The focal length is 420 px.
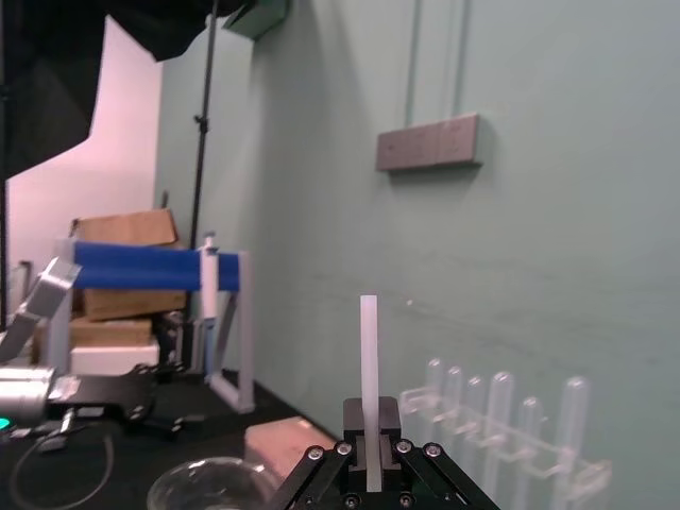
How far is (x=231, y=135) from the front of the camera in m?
1.734

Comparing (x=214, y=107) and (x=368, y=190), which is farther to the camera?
(x=214, y=107)

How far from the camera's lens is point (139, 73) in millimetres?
2543

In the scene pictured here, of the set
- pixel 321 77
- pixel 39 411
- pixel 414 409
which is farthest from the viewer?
pixel 321 77

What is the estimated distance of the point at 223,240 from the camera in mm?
1740

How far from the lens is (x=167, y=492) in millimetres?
320

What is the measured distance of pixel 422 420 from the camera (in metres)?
0.369

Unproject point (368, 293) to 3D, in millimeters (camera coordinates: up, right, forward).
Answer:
(-79, 59, 1035)

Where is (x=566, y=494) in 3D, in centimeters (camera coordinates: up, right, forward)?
(-15.1, 14.4, 26.8)

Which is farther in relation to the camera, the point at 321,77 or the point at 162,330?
the point at 162,330

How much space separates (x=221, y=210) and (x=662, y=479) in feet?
5.327

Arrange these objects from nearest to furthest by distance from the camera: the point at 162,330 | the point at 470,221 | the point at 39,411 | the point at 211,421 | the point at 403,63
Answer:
the point at 39,411
the point at 211,421
the point at 470,221
the point at 403,63
the point at 162,330

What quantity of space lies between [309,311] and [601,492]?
0.990 meters

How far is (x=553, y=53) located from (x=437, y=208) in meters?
0.340

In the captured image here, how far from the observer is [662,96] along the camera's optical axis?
58.5 cm

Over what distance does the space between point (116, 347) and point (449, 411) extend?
177.2cm

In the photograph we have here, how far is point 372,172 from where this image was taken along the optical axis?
1.050 metres

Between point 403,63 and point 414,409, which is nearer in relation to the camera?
point 414,409

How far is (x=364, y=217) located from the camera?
3.483 ft

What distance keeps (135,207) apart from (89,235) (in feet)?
3.001

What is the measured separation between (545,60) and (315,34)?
0.802 m

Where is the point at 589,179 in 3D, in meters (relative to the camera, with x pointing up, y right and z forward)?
(0.130, 0.385, 0.653)

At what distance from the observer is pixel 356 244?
42.58 inches
